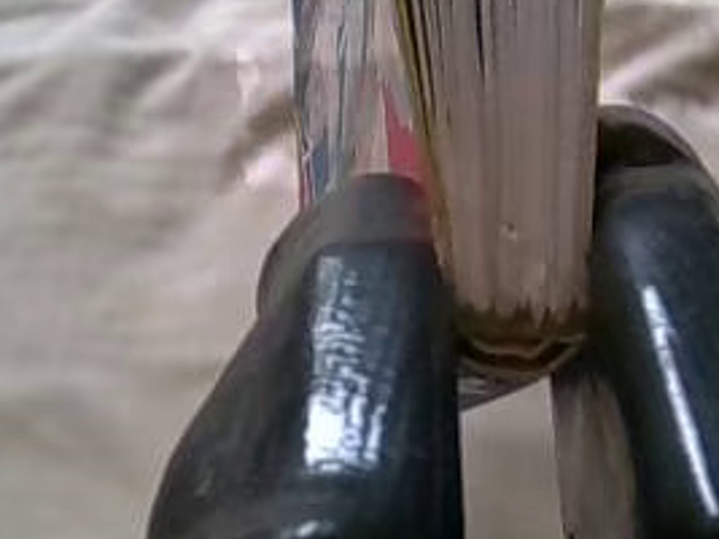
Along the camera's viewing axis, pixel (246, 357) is 6.9 cm out.
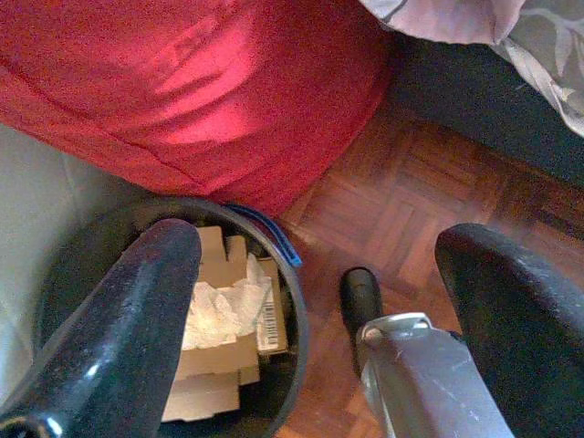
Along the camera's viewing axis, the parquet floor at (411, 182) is 65.7 cm out.
